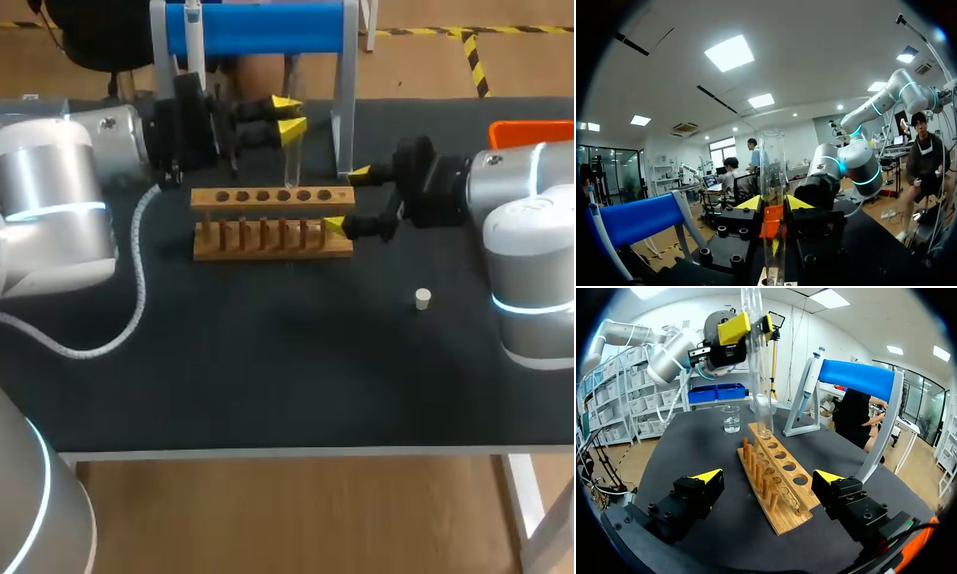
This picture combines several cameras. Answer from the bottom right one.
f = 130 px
Find the depth of pixel (798,432). (in centimetres) Use a full sentence. Answer: From the look of it, pixel (798,432) is 44.5 centimetres from the camera.
Find the depth of the rack at (774,478). (in centimetres) Use a full sentence. Answer: From the look of it, the rack at (774,478) is 24.6 centimetres from the camera.
Find the depth of pixel (682,426). (in centimetres) Use a full sentence. Answer: From the look of it, pixel (682,426) is 45.6 centimetres from the camera.
Find the depth of pixel (761,395). (in centimetres) Use a full sentence. Answer: From the look of it, pixel (761,395) is 13.5 centimetres from the camera.
Find the depth of pixel (805,420). (in centimetres) Use a full sentence. Answer: From the look of it, pixel (805,420) is 55.5 centimetres from the camera.
Find the depth of pixel (804,498). (in centimetres) Use a full sentence. Answer: From the look of it, pixel (804,498) is 13.1 centimetres from the camera.
